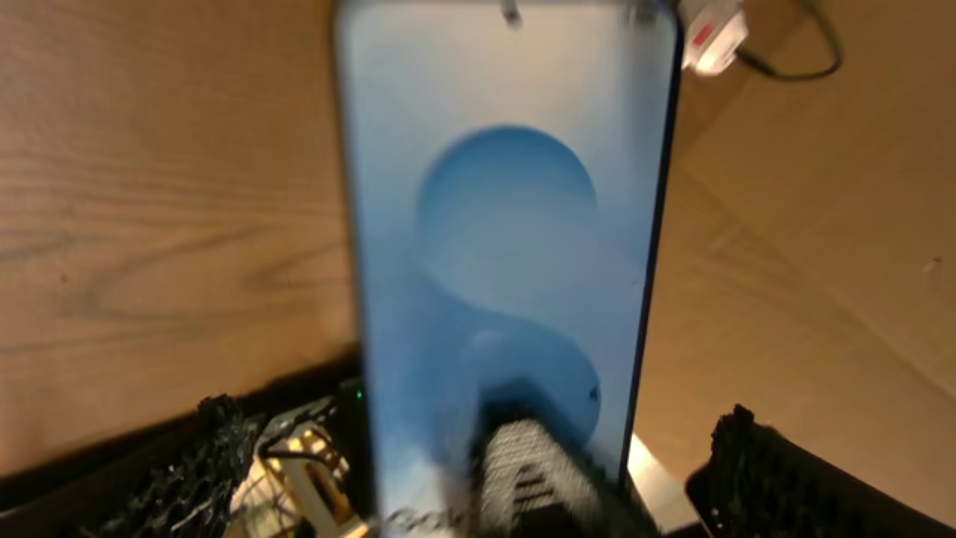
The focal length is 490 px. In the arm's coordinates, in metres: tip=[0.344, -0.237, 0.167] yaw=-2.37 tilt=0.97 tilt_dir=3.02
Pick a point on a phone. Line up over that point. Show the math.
Phone: pixel (510, 96)
Spot straight below the gripper: (360, 302)
Offset right in the image ≈ 0.047 m
Offset up in the image ≈ 0.025 m
Image right, in the arm's axes = (cos(yaw), sin(yaw)) = (cos(-2.37), sin(-2.37)) = (-0.717, -0.697)
Image up, in the arm's axes = (-sin(yaw), cos(yaw)) = (0.697, -0.717)
Move = offset right × image right + offset up × image up = 0.047 × (-0.717, -0.697) + 0.025 × (0.697, -0.717) = (-0.016, -0.051) m
Goal = tip + move = (0.344, -0.237) + (-0.016, -0.051) = (0.328, -0.288) m
Length of the move = √((-0.016)² + (-0.051)²) = 0.053 m
Lined up before moving (within 0.02 m)? 0.053 ≥ 0.02, so no
